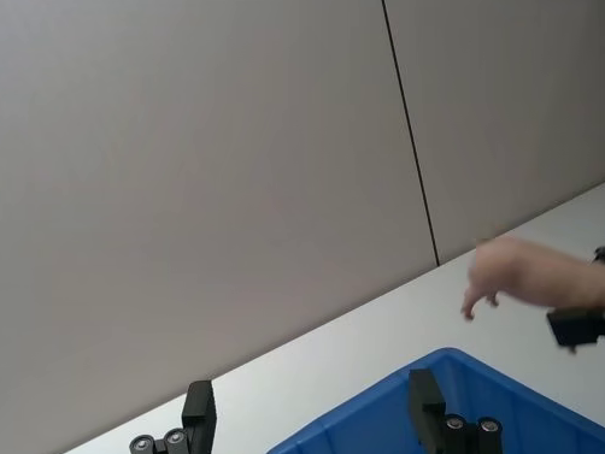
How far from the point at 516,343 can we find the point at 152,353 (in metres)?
0.384

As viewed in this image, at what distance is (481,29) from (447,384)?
1.601ft

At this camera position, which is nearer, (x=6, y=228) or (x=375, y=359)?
(x=6, y=228)

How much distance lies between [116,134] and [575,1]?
0.669 meters

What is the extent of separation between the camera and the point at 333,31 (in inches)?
22.05

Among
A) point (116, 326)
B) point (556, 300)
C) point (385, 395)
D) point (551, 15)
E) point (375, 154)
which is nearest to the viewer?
point (556, 300)

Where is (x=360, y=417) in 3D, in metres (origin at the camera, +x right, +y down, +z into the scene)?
(0.043, 0.139, 0.347)

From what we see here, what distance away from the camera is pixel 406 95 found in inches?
24.26

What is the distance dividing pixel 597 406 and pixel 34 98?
1.823 feet

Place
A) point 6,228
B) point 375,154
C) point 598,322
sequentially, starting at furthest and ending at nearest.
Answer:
point 375,154
point 6,228
point 598,322

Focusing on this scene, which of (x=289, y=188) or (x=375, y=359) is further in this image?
(x=289, y=188)

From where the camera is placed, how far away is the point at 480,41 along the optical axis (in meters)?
0.647

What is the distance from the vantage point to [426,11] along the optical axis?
0.606m

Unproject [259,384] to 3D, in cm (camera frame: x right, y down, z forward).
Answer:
(-4.8, 17.5, 52.3)

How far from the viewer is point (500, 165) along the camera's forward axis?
69.9 cm

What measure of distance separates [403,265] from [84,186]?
41.5 centimetres

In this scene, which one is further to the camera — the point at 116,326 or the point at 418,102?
the point at 418,102

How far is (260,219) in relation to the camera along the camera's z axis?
55.8 cm

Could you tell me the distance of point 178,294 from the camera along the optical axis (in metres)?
0.529

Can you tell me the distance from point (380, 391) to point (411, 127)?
0.381 metres

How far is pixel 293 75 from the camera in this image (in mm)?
547

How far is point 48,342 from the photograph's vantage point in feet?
1.560

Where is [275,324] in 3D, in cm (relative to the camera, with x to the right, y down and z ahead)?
(-3.4, 12.1, 58.9)
